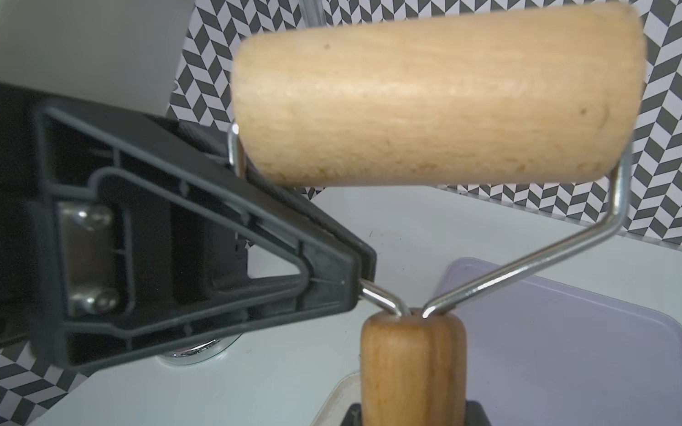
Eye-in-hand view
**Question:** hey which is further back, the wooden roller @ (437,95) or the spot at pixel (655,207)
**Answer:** spot at pixel (655,207)

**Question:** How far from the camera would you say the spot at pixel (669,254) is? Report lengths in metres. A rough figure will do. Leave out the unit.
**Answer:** 0.40

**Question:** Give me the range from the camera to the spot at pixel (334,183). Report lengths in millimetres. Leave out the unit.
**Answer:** 85

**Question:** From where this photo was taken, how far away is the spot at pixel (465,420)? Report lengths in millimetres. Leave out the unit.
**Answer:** 68

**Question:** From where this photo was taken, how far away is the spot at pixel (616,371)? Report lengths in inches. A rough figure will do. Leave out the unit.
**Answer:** 12

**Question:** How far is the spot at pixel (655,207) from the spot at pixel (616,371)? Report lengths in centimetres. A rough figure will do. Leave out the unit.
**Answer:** 26

